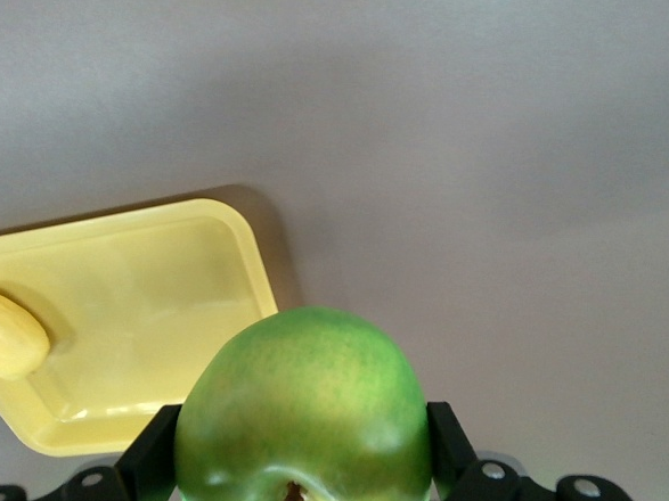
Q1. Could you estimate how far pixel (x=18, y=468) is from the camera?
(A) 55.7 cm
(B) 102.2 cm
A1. (A) 55.7 cm

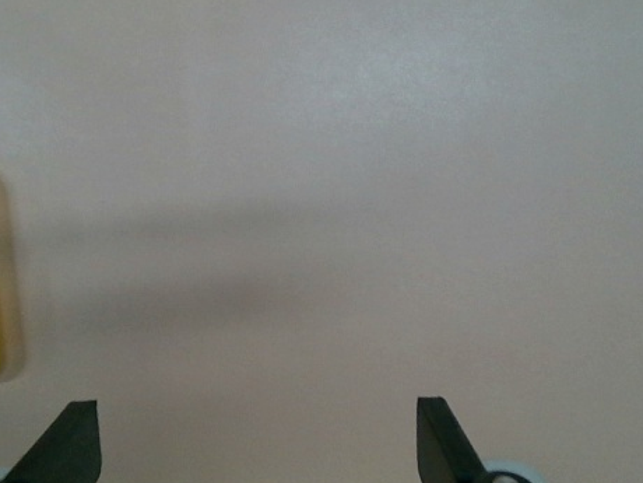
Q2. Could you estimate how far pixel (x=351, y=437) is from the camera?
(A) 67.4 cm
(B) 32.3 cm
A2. (A) 67.4 cm

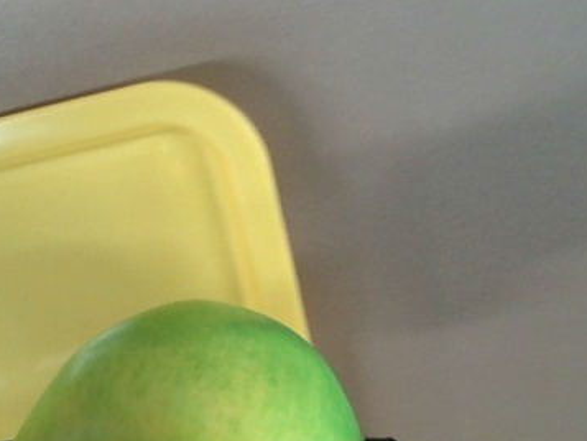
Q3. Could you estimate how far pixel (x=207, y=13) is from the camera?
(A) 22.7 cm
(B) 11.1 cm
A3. (A) 22.7 cm

